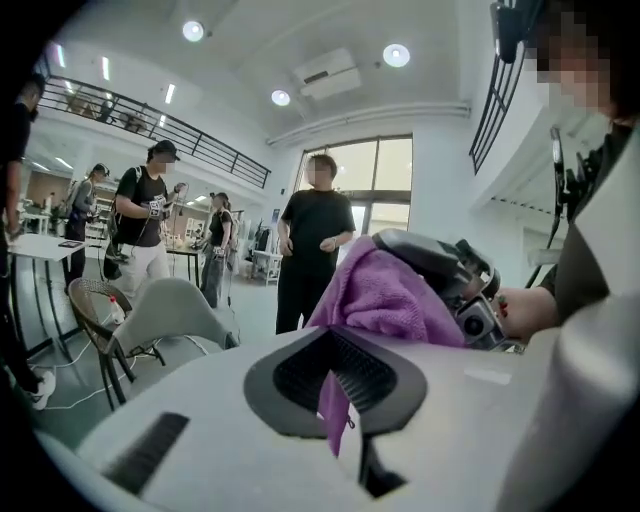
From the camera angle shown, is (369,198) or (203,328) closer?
(203,328)

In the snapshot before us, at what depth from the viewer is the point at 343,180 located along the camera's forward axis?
3.961 m

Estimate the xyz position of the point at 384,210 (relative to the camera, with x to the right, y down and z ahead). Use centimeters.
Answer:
(144.2, -98.6, 351.2)

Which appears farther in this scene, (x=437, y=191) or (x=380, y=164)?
(x=380, y=164)

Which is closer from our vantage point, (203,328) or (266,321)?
(203,328)

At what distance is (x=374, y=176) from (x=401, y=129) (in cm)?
151.4

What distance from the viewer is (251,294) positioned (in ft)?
9.013

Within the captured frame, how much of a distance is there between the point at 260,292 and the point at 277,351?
3.316m

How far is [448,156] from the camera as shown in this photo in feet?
7.426

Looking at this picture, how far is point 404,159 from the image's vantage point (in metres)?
3.166

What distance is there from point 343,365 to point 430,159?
12.558 feet

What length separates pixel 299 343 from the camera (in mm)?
78

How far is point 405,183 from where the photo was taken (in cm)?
316.7

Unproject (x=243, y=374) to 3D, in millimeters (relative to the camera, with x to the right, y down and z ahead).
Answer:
(-34, 51, 47)

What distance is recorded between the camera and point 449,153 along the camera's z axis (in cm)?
224.2

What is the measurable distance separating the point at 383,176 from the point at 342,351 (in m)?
4.136

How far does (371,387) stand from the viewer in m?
0.064

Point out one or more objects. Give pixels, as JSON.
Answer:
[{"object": "tall window", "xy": [375, 170]}, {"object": "railed balcony", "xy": [150, 120]}]
